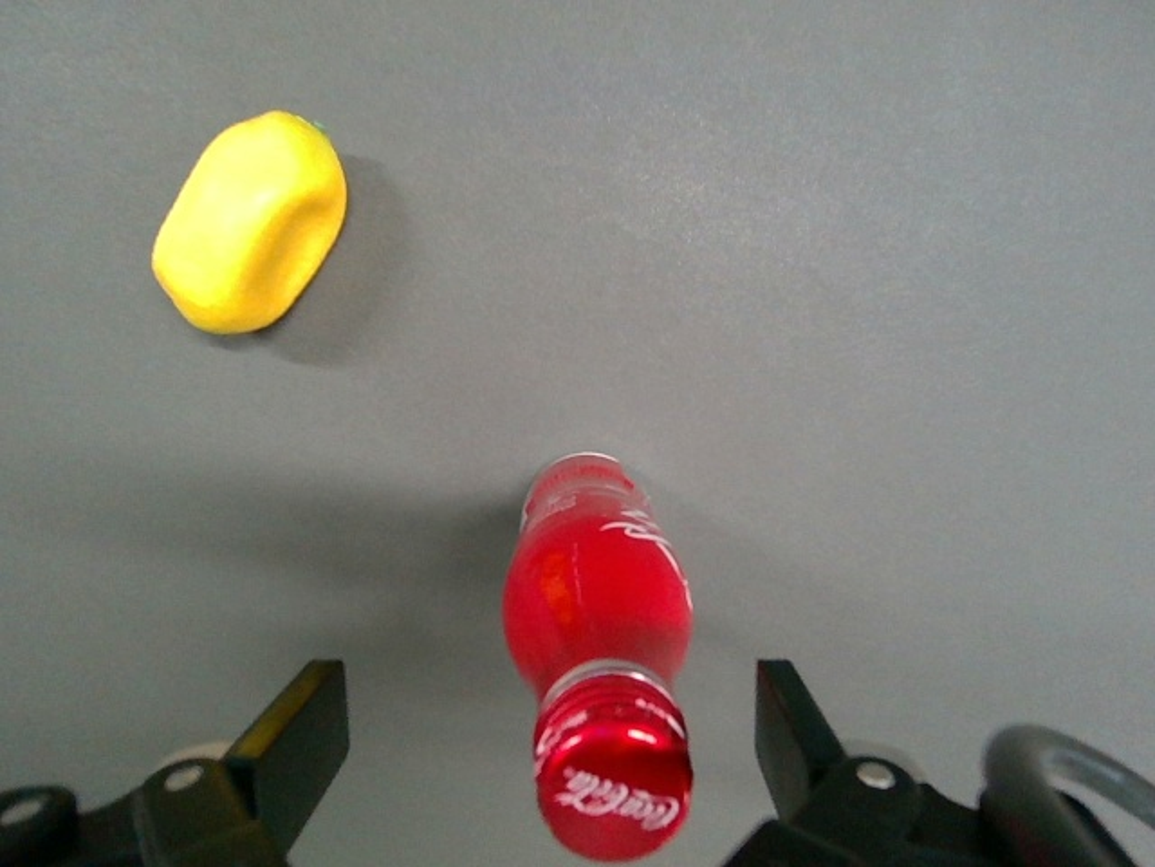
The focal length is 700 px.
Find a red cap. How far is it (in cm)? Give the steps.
Position in the image: (616, 777)
Edge pixels: (536, 774), (688, 760)
Span in the image = sqrt((688 - 536)**2 + (774 - 760)**2) = 153 px
Actual span ~ 2.5 cm
Depth = focal length * actual span / span in the image = 700 * 2.5 / 153 = 11.4 cm
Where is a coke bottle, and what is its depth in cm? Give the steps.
Position in the image: (600, 618)
Edge pixels: (513, 658), (685, 656)
Span in the image = sqrt((685 - 513)**2 + (658 - 656)**2) = 172 px
Actual span ~ 3.8 cm
Depth = focal length * actual span / span in the image = 700 * 3.8 / 172 = 15.5 cm
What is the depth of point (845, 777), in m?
0.094
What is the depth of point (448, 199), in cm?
27.1
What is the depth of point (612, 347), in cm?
28.3
